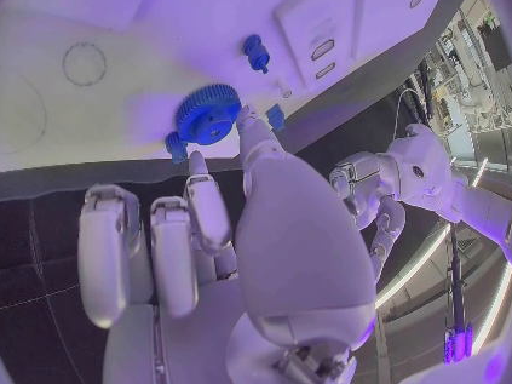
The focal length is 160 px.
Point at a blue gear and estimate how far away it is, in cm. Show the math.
Location: (207, 114)
Opposite edges: (178, 133), (237, 97)
Size in the image = sqrt((237 - 178)^2 + (133 - 97)^2) = 69 px
Actual size ≈ 5.5 cm
Depth = focal length * actual size / size in the image = 160 * 5.5 / 69 = 12.8 cm
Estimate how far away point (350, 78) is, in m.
0.20
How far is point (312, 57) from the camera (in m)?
0.12
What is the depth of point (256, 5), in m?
0.07
